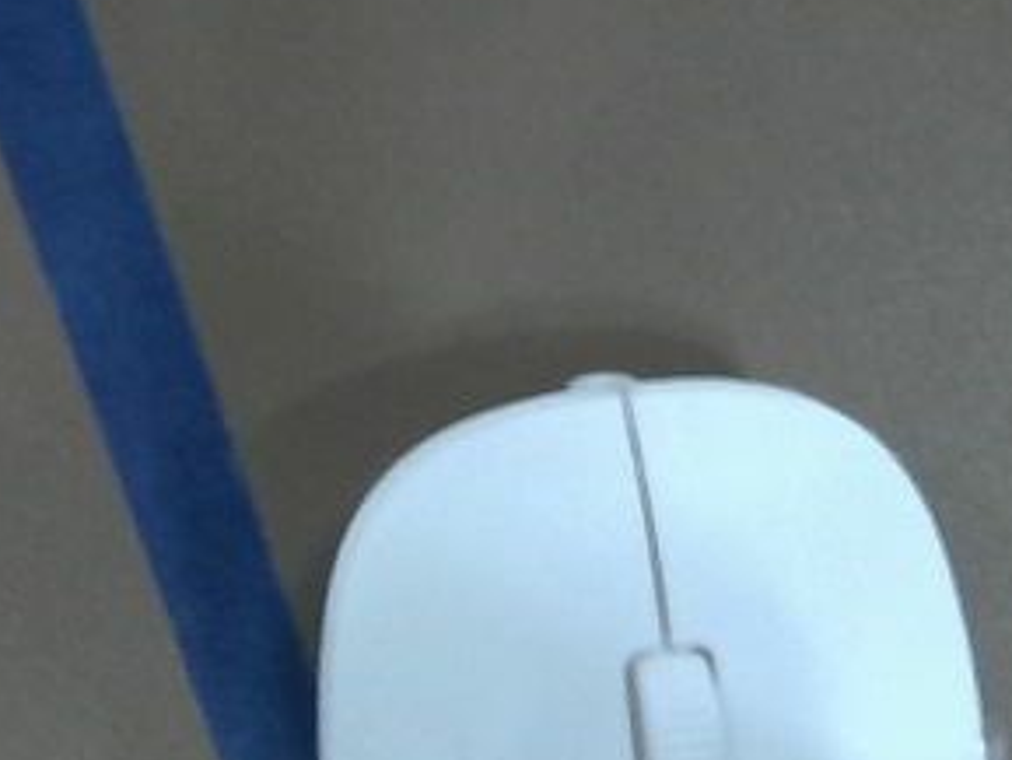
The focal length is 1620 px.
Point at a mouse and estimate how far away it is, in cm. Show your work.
Location: (656, 737)
Endpoints: (320, 691), (978, 691)
Size in the image = 978 − 320 = 658 px
Physical size ≈ 5.7 cm
Depth = focal length × physical size / size in the image = 1620 × 5.7 / 658 = 14.0 cm
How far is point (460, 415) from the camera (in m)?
0.154
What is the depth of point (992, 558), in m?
0.167
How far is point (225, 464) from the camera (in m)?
0.150
